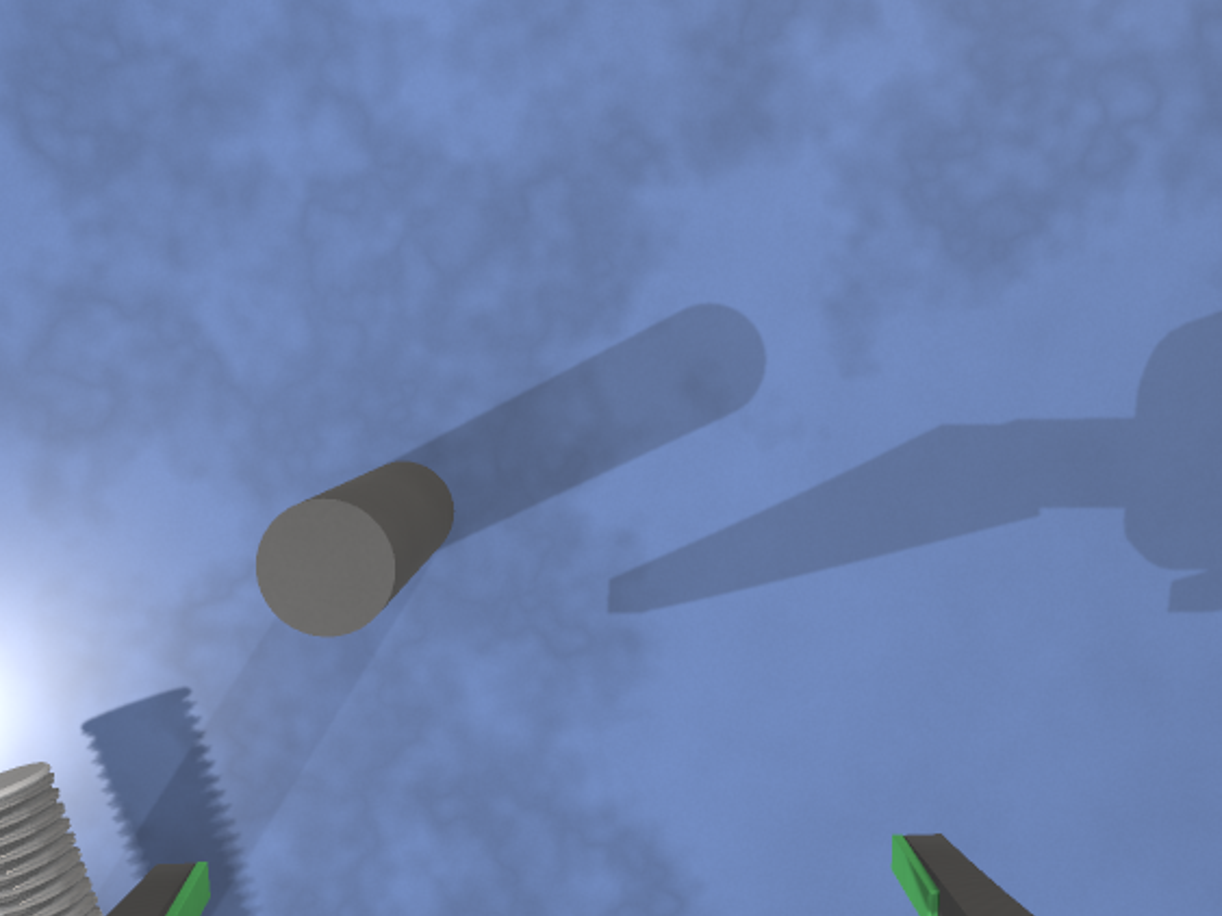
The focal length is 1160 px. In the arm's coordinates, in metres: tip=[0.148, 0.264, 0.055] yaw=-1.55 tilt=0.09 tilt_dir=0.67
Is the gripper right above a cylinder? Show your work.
Cylinder: pixel (352, 548)
Spot straight below the gripper: (567, 720)
Gap right in the picture: about -0.028 m
Gap up in the picture: about 0.048 m
Picture right, in the arm's axes = (cos(yaw), sin(yaw)) = (cos(-1.55), sin(-1.55)) = (0.021, -1.000)
Picture up, in the arm's axes = (-sin(yaw), cos(yaw)) = (1.000, 0.021)
Move = gap right * picture right + gap up * picture up = -0.028 * (0.021, -1.000) + 0.048 * (1.000, 0.021) = (0.047, 0.029) m
Target = tip + move = (0.148, 0.264) + (0.047, 0.029) = (0.195, 0.293) m
Distance to move = sqrt(0.047^2 + 0.029^2) = 0.055 m
Lined up (within 0.02 m)? 0.055 >= 0.02, so no
